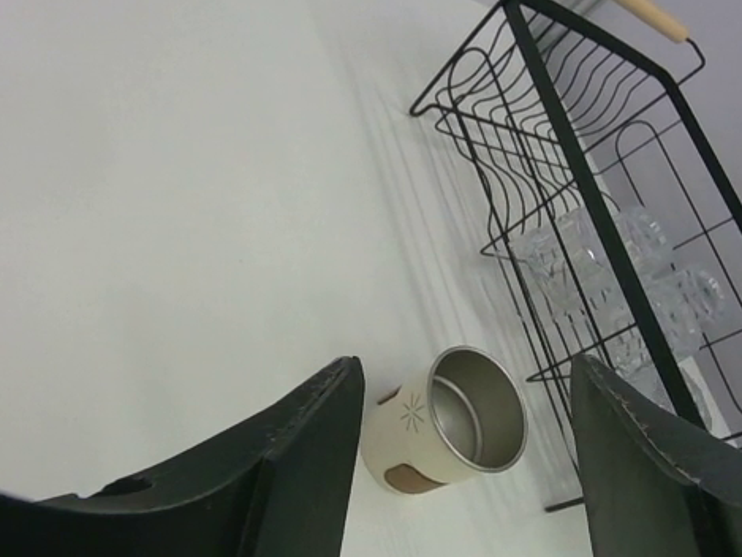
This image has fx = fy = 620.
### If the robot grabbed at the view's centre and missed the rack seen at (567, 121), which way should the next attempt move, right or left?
Right.

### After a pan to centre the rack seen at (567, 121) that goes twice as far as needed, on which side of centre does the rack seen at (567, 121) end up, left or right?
Left.

